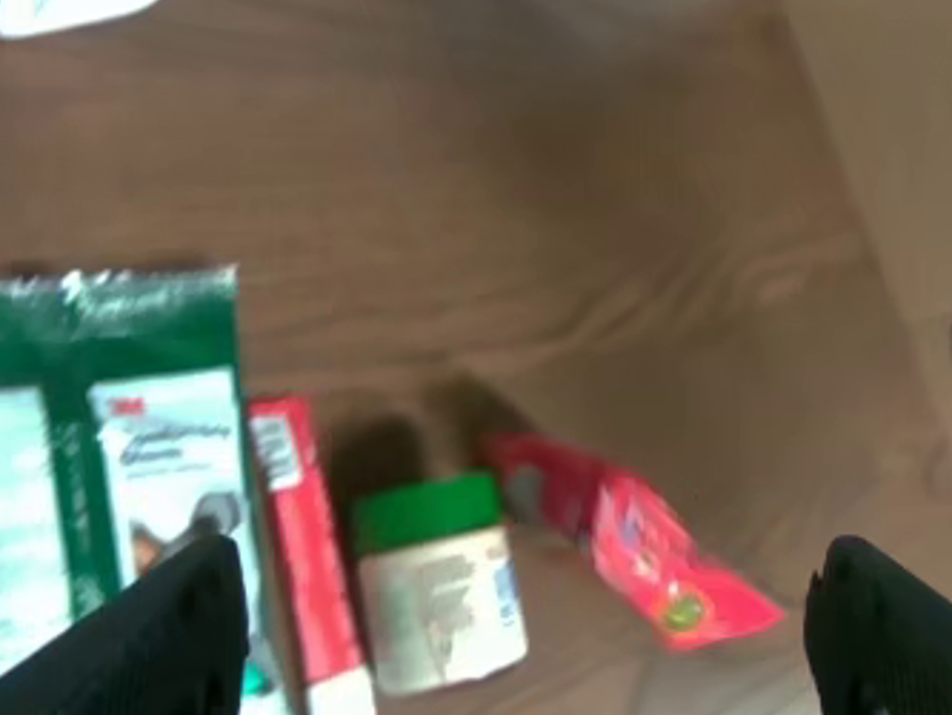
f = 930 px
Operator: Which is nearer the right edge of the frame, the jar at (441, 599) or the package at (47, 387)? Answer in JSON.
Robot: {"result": "the jar"}
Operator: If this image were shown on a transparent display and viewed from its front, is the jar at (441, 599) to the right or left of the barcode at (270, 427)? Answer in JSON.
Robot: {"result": "right"}
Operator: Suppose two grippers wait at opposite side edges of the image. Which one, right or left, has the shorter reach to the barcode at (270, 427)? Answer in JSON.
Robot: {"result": "left"}
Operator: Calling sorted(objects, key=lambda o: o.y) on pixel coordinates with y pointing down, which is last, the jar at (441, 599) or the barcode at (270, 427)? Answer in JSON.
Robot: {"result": "the jar"}
